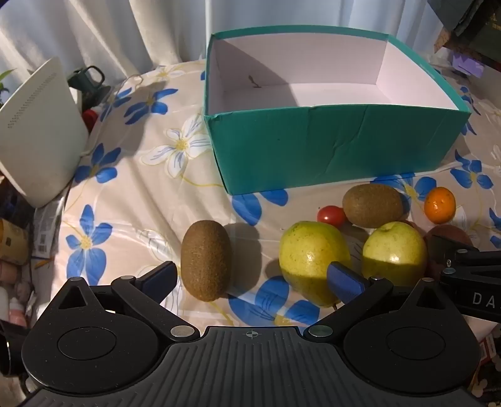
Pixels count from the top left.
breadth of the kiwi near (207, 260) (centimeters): 4.4
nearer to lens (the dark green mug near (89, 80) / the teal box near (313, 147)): teal box
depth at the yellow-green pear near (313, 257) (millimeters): 160
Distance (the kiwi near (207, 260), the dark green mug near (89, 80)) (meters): 0.511
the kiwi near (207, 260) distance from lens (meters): 0.183
